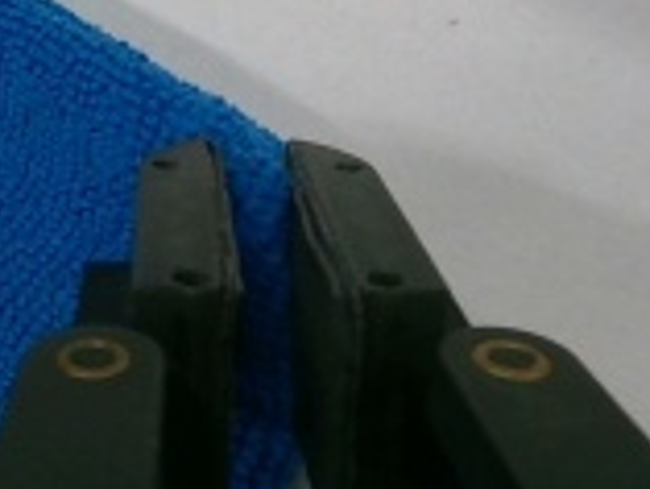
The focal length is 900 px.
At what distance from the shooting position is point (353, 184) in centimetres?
8.9

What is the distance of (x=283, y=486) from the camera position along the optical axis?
0.294 feet

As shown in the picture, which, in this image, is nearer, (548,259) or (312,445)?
(312,445)

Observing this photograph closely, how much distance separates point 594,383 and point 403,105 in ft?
0.195

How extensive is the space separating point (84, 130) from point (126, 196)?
11 mm

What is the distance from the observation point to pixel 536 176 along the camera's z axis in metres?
0.115

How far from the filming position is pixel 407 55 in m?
0.123

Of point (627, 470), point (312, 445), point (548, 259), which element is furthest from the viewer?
point (548, 259)

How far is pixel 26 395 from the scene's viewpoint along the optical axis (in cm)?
6.2

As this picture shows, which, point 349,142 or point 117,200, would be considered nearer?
point 117,200

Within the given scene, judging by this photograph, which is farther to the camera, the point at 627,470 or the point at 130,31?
the point at 130,31

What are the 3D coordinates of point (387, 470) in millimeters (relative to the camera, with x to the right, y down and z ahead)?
(5, 18, 77)

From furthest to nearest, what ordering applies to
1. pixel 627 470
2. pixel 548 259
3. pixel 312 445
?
pixel 548 259
pixel 312 445
pixel 627 470

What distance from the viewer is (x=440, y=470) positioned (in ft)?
0.239

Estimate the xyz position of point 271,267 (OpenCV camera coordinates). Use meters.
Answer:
(-0.006, 0.002, 0.093)

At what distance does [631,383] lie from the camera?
10.7cm

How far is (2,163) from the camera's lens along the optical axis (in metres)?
0.103

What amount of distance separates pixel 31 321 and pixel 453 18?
6.9cm

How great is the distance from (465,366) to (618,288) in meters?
0.046

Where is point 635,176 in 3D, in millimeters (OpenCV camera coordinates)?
(36, -8, 114)

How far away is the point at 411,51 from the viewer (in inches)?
4.84

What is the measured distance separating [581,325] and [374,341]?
43 mm
